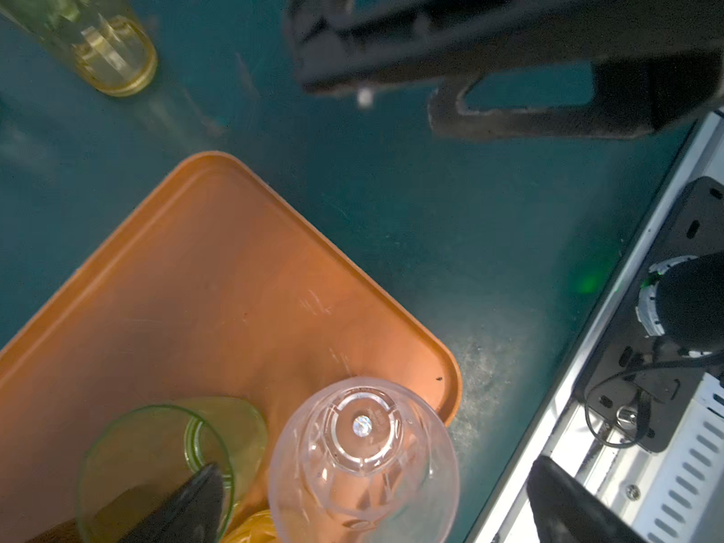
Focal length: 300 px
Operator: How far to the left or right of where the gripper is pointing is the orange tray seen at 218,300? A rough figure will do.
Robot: Left 11 centimetres.
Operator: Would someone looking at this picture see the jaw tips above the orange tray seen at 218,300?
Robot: No.
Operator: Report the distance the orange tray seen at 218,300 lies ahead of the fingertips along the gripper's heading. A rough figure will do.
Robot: 14 centimetres.
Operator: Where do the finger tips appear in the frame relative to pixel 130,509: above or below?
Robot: Above.
